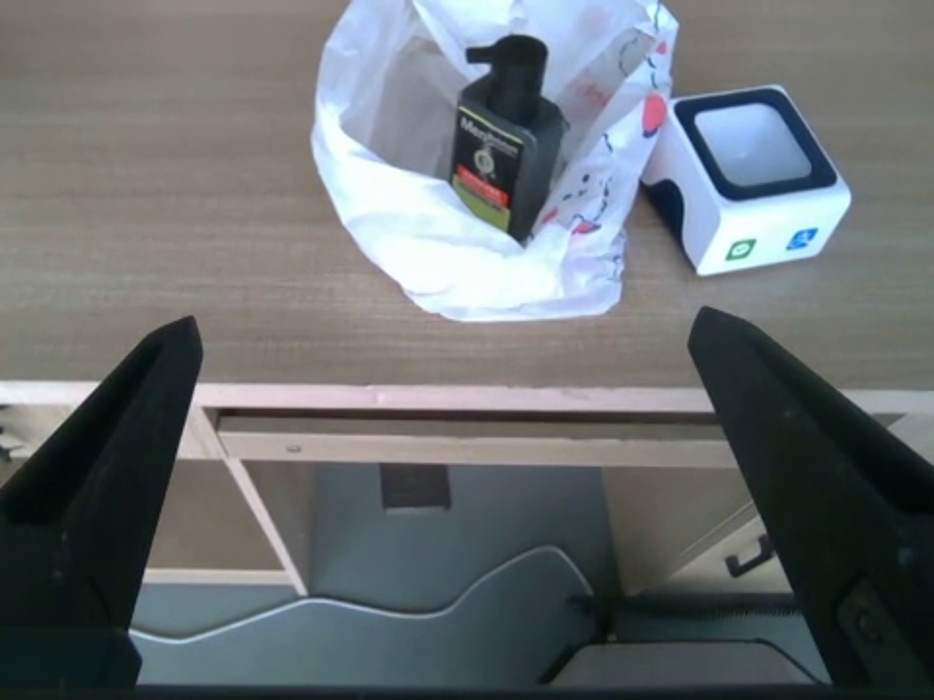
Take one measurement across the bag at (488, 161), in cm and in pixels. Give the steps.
Actual span ≈ 21.3 cm
Edge pixels: (314, 161), (648, 161)
Apparent span = 648 - 314 = 334 px
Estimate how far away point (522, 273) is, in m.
0.346
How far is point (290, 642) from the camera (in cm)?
94.2
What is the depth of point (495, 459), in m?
0.515
